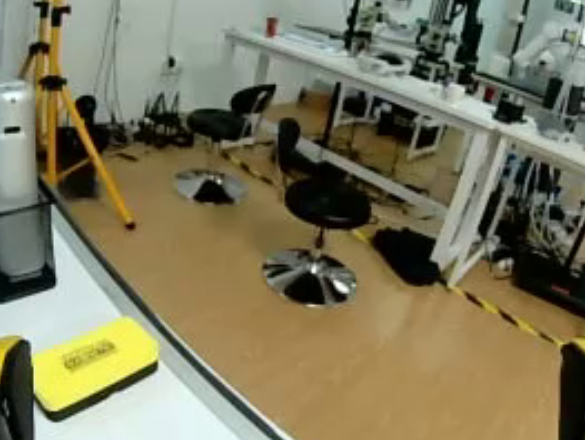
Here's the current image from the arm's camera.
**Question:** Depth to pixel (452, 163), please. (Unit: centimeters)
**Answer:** Depth: 347.7 cm.

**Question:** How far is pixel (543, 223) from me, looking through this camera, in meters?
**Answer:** Looks like 2.470 m.

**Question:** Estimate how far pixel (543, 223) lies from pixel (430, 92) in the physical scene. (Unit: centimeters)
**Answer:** Around 120.2 cm, point to point.

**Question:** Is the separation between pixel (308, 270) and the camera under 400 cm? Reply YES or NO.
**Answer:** YES

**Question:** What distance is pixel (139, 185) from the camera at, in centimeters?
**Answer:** Depth: 227.1 cm.

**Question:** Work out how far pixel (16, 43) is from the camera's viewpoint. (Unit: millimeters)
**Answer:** It's 1993 mm away.

